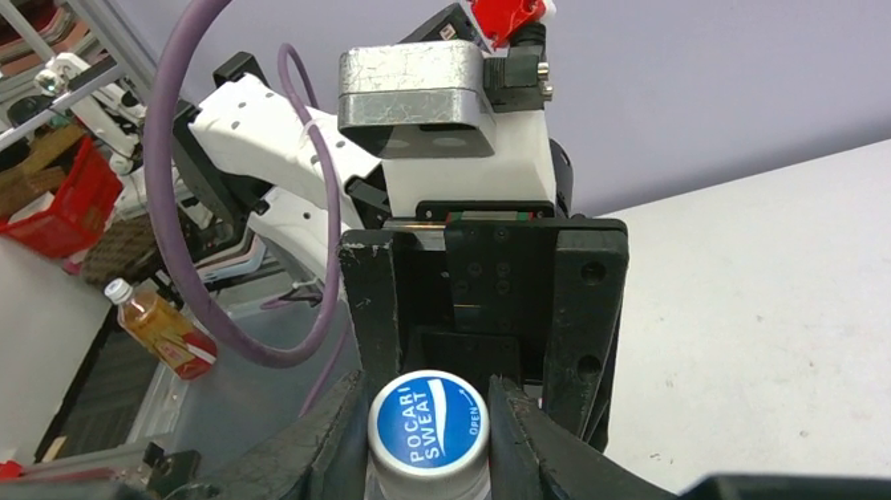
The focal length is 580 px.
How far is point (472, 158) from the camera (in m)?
0.194
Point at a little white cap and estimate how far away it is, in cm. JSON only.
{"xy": [429, 421], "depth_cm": 13.2}
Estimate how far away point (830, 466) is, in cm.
49.2
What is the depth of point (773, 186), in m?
0.711
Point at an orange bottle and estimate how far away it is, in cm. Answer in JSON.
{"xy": [152, 321], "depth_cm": 81.1}
